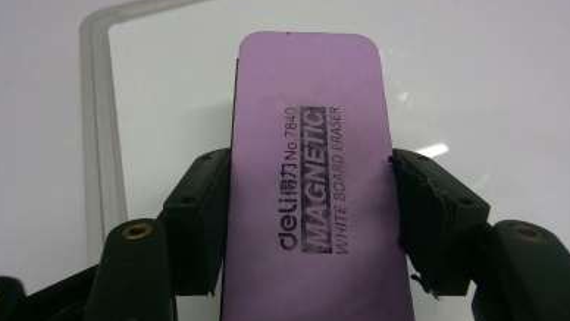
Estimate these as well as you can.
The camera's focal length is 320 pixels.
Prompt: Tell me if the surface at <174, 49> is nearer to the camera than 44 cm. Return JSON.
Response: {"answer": true}

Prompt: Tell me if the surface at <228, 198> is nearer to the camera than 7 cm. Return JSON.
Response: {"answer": false}

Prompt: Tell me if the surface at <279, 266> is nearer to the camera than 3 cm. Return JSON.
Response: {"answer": false}

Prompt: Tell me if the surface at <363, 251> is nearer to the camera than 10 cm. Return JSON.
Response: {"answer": true}

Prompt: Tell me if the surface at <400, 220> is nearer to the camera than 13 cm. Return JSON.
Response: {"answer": true}

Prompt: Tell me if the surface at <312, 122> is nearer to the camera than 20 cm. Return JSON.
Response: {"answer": true}

